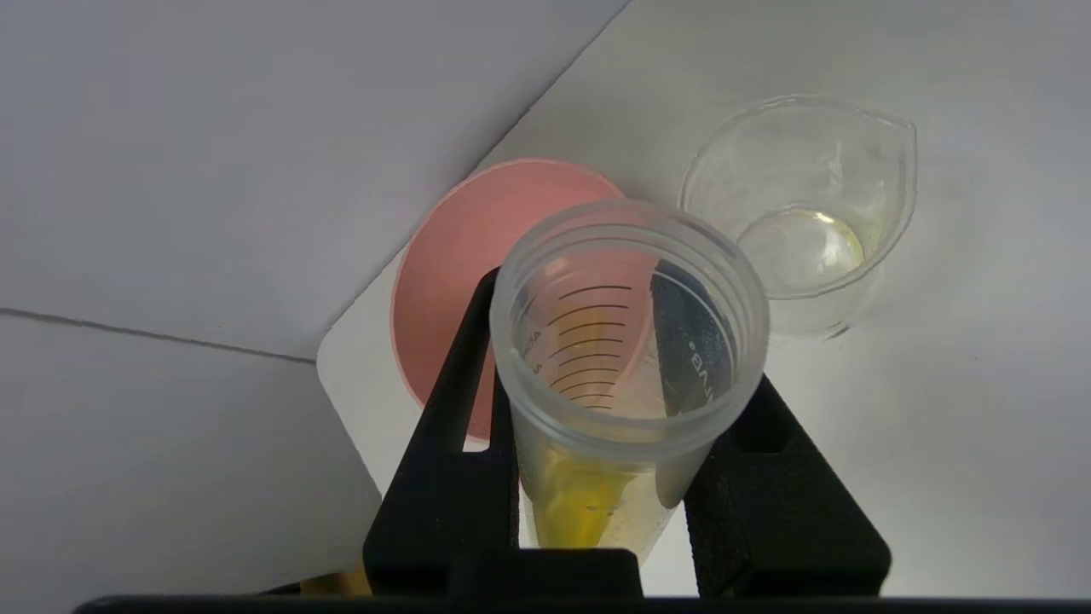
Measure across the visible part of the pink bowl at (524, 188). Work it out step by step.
Physical size ≈ 13.5 cm
Opposite edges: (393, 343), (566, 162)
Size in the image = √((566 − 393)² + (343 − 162)²) = 250 px
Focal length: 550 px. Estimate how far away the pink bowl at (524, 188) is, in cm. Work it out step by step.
Depth = focal length × physical size / size in the image = 550 × 13.5 / 250 = 29.7 cm
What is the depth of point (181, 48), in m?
0.24
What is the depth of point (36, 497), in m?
0.37
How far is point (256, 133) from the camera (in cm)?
28.7
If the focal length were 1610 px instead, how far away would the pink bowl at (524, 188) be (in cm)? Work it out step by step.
Depth = focal length × physical size / size in the image = 1610 × 13.5 / 250 = 86.9 cm
